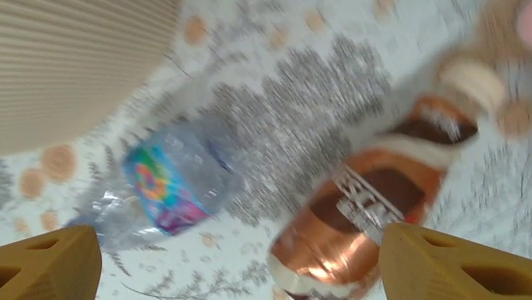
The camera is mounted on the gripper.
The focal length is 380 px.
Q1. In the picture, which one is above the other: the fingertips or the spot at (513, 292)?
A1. In the picture, the fingertips are above the spot at (513, 292).

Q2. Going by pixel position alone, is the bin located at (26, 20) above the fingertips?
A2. Yes.

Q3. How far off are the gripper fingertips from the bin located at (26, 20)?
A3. Estimated at 149 mm.

